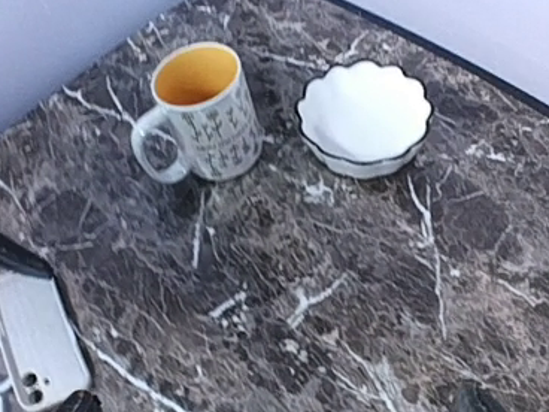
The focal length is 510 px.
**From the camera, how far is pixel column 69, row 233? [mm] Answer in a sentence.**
Pixel column 69, row 233 appears at a camera distance of 535 millimeters.

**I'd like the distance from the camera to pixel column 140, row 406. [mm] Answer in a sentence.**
The z-distance from the camera to pixel column 140, row 406 is 422 millimeters.

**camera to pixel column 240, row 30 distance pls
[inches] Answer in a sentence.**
Looking through the camera, pixel column 240, row 30 is about 26.4 inches away.

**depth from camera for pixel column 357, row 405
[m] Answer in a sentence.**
Pixel column 357, row 405 lies at roughly 0.397 meters from the camera.

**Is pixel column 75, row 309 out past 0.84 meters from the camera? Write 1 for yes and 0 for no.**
0

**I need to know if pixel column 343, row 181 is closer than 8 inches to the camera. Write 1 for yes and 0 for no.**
0

